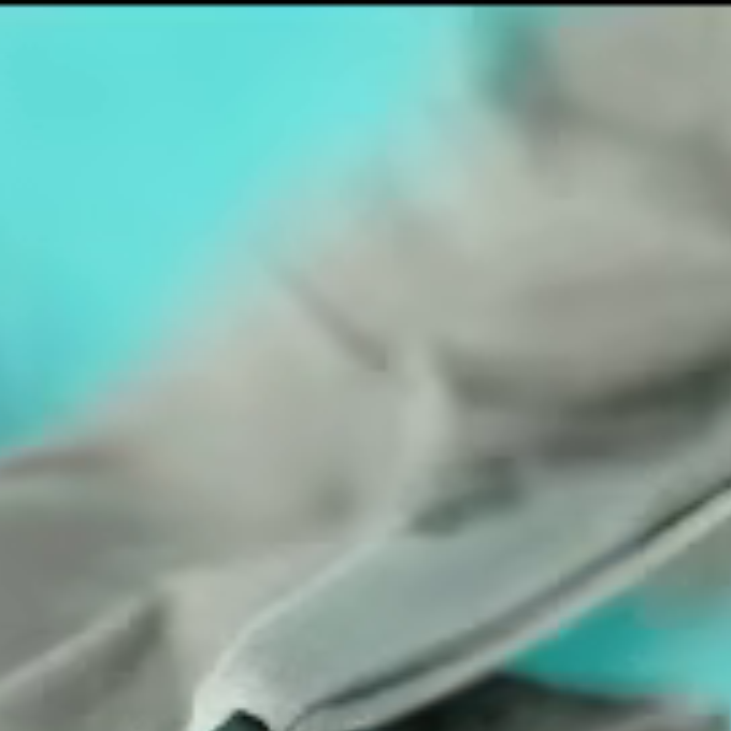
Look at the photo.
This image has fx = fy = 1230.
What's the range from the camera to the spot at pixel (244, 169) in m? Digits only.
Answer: 0.424
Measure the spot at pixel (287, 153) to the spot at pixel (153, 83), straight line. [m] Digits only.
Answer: 0.059
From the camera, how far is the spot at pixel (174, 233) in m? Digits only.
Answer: 0.430
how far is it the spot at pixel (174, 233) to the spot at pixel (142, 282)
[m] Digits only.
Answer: 0.020
